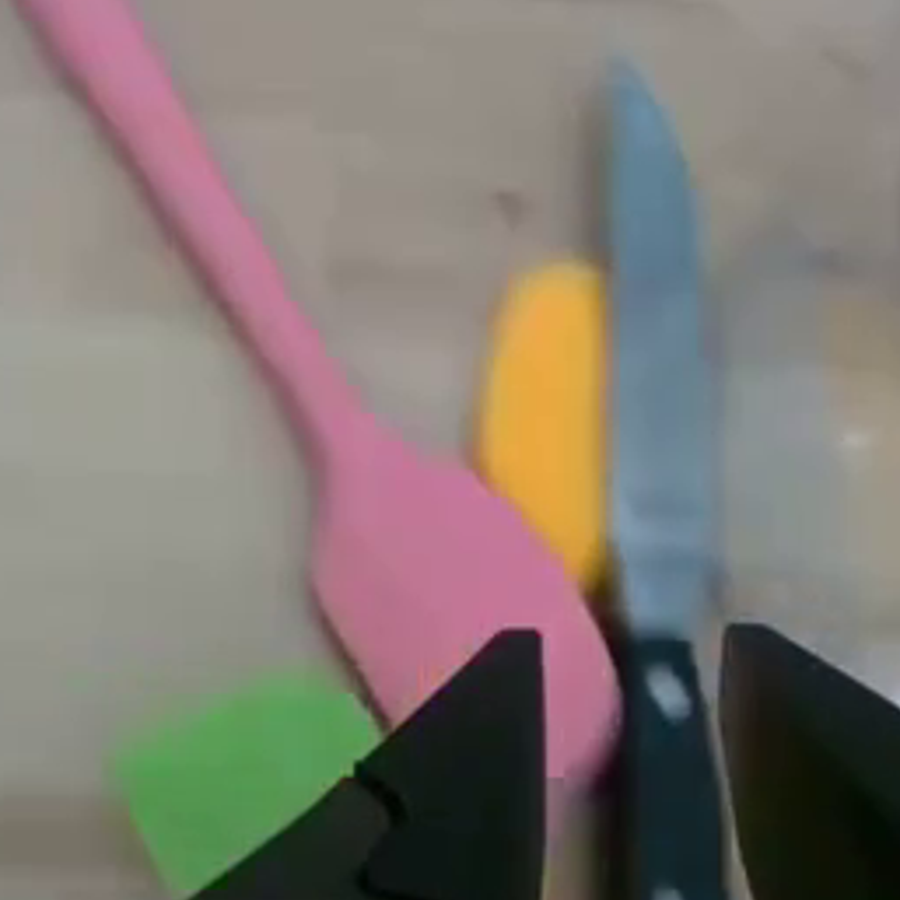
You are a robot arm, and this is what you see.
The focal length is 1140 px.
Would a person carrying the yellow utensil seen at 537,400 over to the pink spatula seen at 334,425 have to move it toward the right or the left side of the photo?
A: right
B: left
B
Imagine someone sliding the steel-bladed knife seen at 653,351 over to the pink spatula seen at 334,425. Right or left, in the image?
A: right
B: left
B
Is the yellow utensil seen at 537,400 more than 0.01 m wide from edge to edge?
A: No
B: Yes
B
